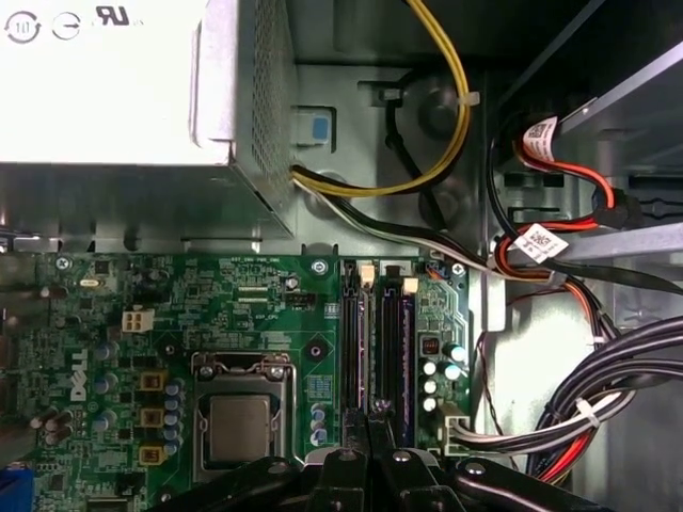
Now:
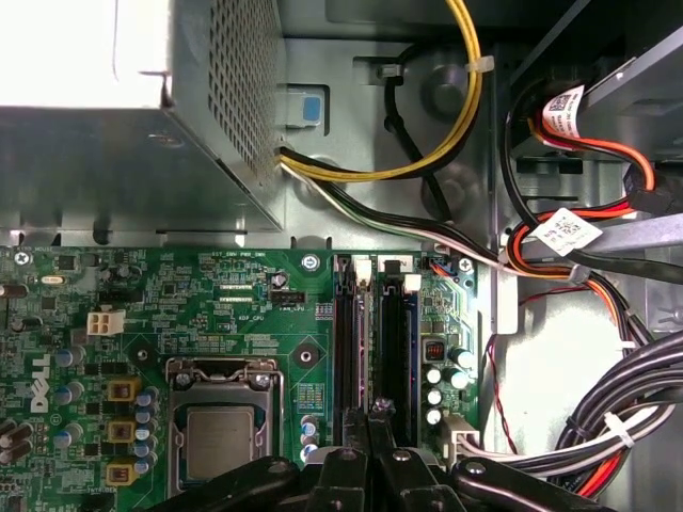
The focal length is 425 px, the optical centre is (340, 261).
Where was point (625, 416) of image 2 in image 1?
[594, 401]
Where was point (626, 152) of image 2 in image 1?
[592, 175]
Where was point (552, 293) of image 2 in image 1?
[537, 294]
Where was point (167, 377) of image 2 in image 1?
[192, 369]
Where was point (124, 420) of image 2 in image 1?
[155, 407]
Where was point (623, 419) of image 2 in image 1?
[592, 404]
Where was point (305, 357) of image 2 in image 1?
[315, 352]
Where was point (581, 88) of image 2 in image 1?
[554, 118]
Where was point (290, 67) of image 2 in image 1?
[301, 91]
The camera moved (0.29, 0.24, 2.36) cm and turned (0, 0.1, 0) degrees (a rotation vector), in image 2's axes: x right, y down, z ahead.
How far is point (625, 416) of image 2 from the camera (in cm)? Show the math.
In image 1: (594, 401)
Lens distortion: small
With the camera's turn undone = (594, 401) rotated by (0, -0.1, 0) degrees = (593, 401)
Disparity in x = 593 − 625 = -32 px
Pixels from centre = 593 − 340 = 253 px
Depth = (focal length × move right − pixels from centre × move ahead) ÷ disparity = (425 × 0.29 − 253 × 2.36) ÷ (-32) = (123.25 − 597.08) ÷ (-32) = -473.83 ÷ (-32) = 14.8 cm
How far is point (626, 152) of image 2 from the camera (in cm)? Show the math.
In image 1: (592, 175)
Lens distortion: small
With the camera's turn undone = (592, 175) rotated by (0, -0.1, 0) degrees = (591, 175)
Disparity in x = 591 − 626 = -35 px
Pixels from centre = 591 − 340 = 251 px
Depth = (focal length × move right − pixels from centre × move ahead) ÷ disparity = (425 × 0.29 − 251 × 2.36) ÷ (-35) = (123.25 − 592.36) ÷ (-35) = -469.11 ÷ (-35) = 13.4 cm
